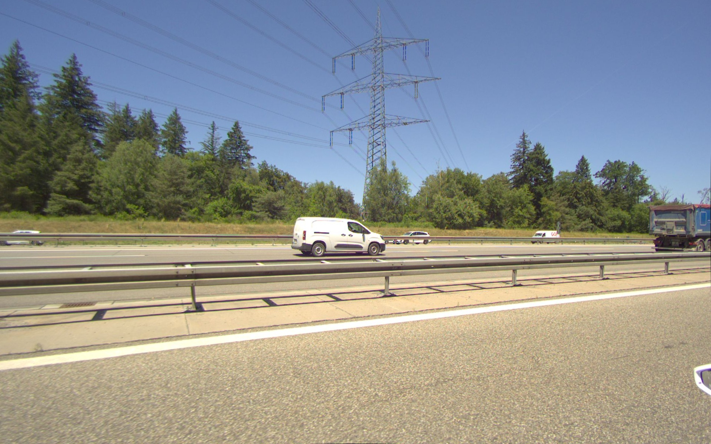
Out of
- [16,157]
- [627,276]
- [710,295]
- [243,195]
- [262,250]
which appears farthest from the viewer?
[243,195]

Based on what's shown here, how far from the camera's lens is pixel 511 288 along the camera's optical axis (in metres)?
8.76

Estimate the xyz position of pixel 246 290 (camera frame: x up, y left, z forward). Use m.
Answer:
(-1.39, 2.44, 7.97)

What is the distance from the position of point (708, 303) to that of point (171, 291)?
36.5 ft

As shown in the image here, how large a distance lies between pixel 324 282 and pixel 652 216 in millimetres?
26046

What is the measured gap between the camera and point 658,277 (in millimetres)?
11357

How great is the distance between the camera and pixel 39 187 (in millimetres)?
58101

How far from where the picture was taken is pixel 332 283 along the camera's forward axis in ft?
29.7

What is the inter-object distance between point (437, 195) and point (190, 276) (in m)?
74.5

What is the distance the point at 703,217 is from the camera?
82.2 ft

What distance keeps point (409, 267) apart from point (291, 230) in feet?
31.2

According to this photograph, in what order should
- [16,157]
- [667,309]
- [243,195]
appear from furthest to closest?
[243,195] → [16,157] → [667,309]

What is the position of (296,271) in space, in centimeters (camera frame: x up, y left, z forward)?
(-81, 112, 661)

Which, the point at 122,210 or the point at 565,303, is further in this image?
the point at 122,210

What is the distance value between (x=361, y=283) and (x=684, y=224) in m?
25.8

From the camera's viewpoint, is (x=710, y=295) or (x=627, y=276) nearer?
(x=710, y=295)

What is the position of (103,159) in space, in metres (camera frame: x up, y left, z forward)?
(12.58, 50.82, 72.85)

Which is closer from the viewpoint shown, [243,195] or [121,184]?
[121,184]

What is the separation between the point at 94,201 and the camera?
60997 mm

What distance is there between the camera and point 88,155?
60.4 metres

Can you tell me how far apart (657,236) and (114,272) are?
3119 centimetres

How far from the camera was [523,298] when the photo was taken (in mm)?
7530

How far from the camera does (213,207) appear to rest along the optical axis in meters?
75.9
